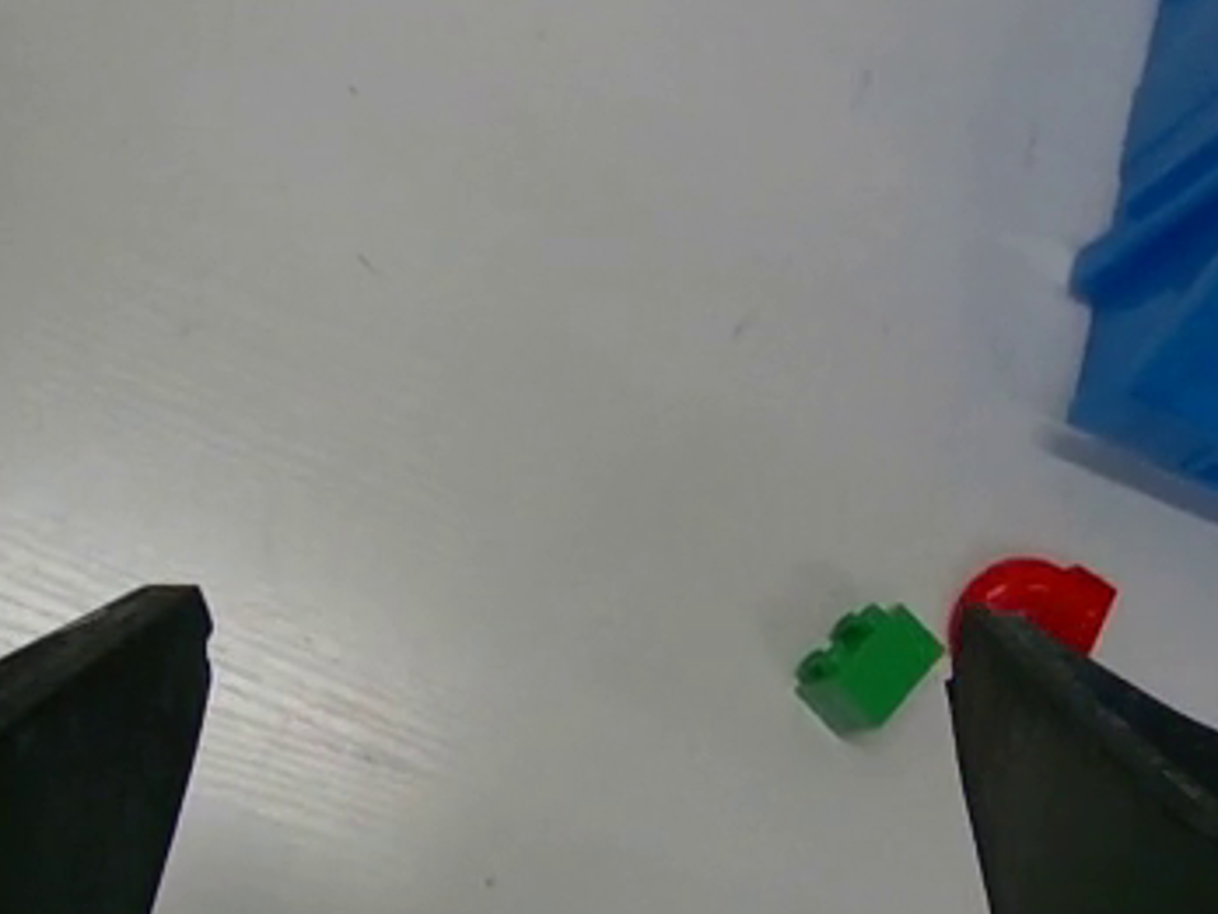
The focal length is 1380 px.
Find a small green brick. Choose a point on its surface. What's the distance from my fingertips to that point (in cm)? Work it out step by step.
Where the fingertips would meet: at (570, 629), depth ≈ 14.9 cm
Small green brick: at (880, 653), depth ≈ 38.5 cm
Ahead = object depth - fingertip depth = 38.5 - 14.9 = 23.6 cm
Right of the fingertips ≈ 7.7 cm
Down from the fingertips ≈ 3.3 cm
Total distance = sqrt(ahead^2 + right^2 + down^2) = sqrt(23.6^2 + 7.7^2 + 3.3^2) = 25.0 cm
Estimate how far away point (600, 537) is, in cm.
40.5
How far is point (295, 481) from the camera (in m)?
0.388
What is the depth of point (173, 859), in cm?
35.6
